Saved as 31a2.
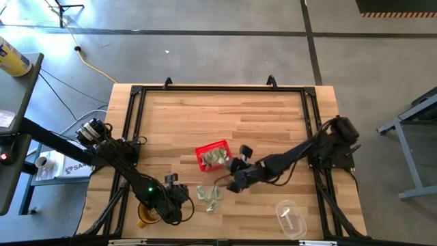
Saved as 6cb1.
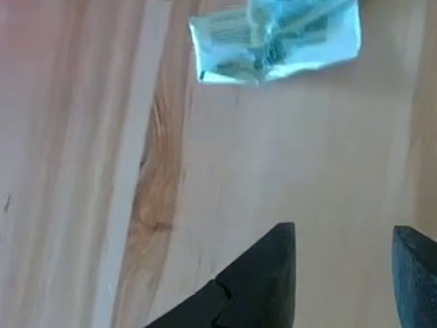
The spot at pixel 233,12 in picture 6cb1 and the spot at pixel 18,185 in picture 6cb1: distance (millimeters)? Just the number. 99
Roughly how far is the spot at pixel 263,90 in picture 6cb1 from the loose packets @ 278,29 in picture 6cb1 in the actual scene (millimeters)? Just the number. 22
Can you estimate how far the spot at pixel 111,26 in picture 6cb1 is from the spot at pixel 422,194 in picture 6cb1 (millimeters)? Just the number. 129
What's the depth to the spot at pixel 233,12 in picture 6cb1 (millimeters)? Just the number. 164
